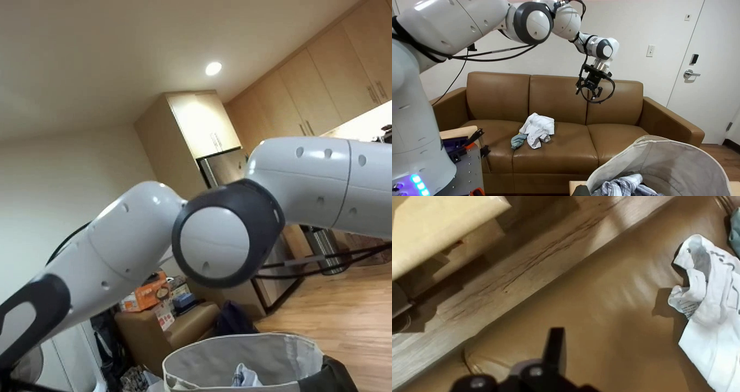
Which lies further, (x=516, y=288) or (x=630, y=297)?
(x=516, y=288)

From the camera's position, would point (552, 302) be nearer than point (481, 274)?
Yes

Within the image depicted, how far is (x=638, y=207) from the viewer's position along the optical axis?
109.6 centimetres

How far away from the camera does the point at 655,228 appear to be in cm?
64.1

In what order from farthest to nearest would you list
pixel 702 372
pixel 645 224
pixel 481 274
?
pixel 481 274 > pixel 645 224 > pixel 702 372

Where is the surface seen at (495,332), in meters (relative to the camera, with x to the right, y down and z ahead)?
(-0.124, 0.069, 0.594)

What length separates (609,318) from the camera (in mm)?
585

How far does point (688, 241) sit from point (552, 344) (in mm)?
539

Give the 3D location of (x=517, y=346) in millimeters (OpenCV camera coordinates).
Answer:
(-83, 92, 567)

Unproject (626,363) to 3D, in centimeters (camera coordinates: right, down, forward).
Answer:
(11.0, 12.7, 58.7)

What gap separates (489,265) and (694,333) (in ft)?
2.138

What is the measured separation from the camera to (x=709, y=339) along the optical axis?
559mm

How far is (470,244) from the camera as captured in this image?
2.804 feet

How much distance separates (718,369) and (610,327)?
0.205 m

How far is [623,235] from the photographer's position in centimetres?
68.1

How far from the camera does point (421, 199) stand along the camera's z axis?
0.543m

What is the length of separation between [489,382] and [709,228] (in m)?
0.636

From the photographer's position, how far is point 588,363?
0.577 meters

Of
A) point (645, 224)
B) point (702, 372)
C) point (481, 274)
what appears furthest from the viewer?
point (481, 274)

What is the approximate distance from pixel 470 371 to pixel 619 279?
30.5cm

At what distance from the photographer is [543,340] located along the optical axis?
22.51 inches

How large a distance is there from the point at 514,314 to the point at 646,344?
25.4 centimetres

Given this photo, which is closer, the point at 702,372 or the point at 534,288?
the point at 702,372
